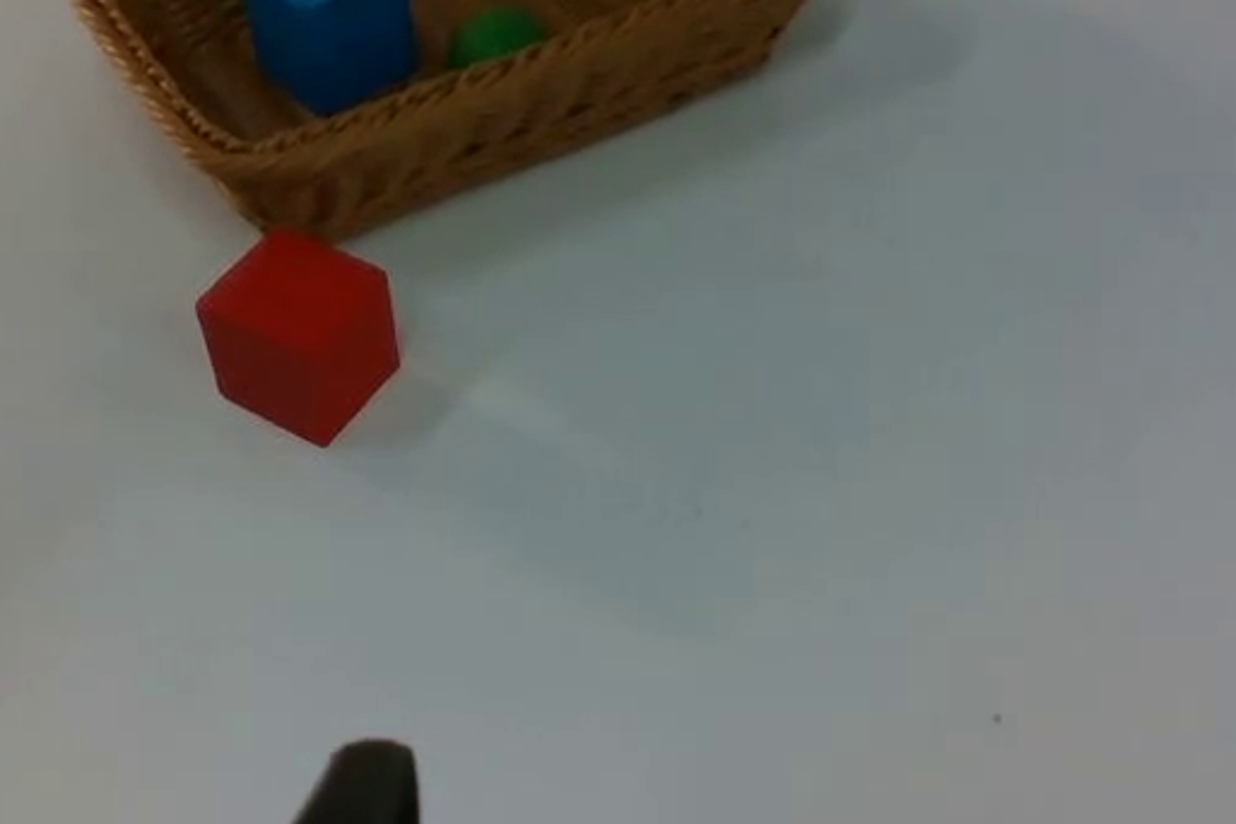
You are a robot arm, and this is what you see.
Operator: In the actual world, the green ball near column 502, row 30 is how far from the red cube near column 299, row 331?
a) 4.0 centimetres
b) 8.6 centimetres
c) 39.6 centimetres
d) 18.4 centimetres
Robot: d
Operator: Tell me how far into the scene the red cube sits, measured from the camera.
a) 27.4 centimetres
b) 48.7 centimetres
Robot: b
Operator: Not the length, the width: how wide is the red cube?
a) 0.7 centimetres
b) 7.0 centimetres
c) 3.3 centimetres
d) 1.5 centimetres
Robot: b
